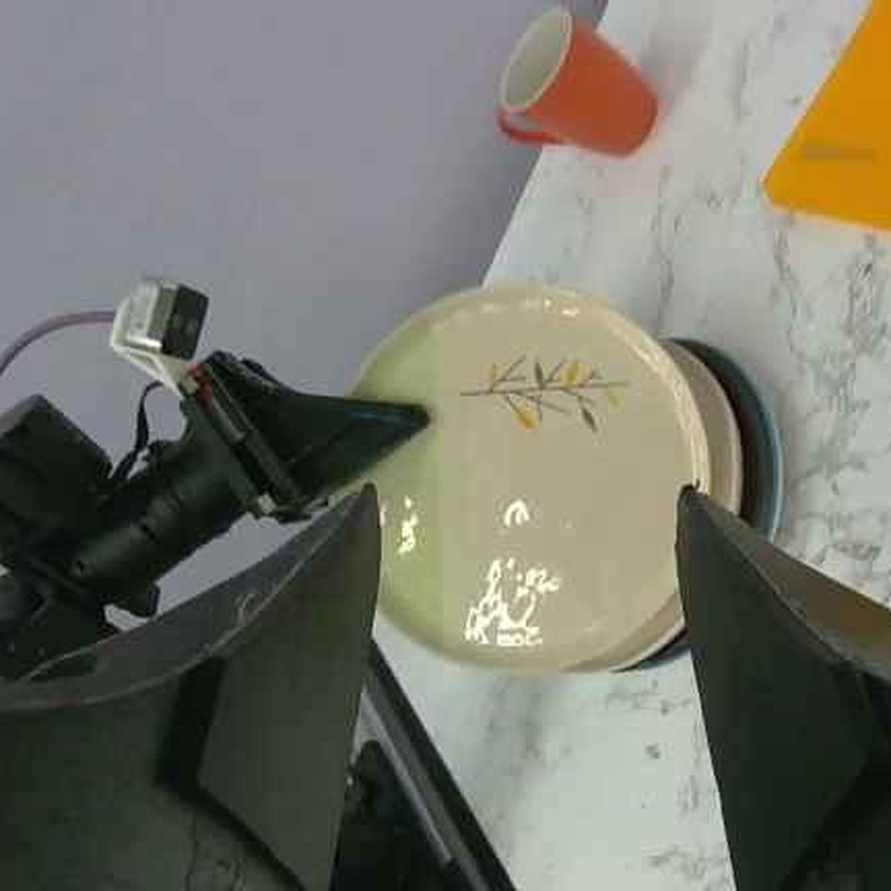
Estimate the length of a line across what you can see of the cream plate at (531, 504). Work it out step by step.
Actual size ≈ 20.5 cm
Edges: (516, 285), (560, 668)
Size in pixels = √((560 - 516)² + (668 - 285)²) = 386 px
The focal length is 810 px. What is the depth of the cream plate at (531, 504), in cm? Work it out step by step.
Distance = focal length · actual size / size in pixels = 810 · 20.5 / 386 = 43.0 cm
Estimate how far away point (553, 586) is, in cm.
42.3
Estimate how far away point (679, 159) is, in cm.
59.7
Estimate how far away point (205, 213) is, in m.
0.69
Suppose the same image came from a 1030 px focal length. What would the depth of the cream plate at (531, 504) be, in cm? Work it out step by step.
Distance = focal length · actual size / size in pixels = 1030 · 20.5 / 386 = 54.7 cm
